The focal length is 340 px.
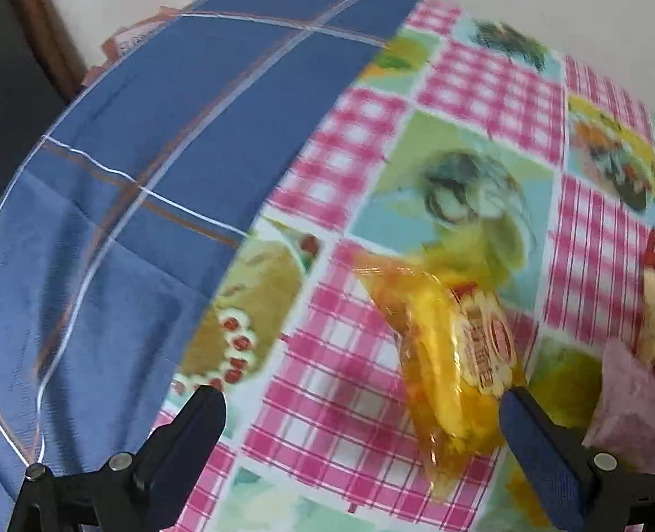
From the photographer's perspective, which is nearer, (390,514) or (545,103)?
(390,514)

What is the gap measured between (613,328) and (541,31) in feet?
1.11

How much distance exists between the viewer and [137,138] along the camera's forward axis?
0.748ft

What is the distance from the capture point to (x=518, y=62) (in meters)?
0.25

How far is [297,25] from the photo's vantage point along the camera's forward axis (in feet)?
0.93

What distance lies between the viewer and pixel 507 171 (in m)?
0.20

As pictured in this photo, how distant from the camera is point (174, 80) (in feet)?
0.84

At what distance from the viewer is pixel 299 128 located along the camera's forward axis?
0.22m

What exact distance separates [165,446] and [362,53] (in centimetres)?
30.4

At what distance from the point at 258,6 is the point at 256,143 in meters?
0.24

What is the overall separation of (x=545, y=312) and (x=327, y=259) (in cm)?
12.8

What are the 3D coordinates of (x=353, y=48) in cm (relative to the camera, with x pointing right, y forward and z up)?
(1.8, 26.2, 19.5)

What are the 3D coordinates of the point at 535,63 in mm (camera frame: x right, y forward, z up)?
(200, 254, 211)

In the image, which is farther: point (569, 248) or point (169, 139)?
point (169, 139)

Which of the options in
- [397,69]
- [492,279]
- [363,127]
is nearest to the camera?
[492,279]

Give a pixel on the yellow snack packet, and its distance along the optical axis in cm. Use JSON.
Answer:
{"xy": [450, 357], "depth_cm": 11.9}

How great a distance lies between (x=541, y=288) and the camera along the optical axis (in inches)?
6.82

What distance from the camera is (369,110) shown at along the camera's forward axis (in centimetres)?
22.6
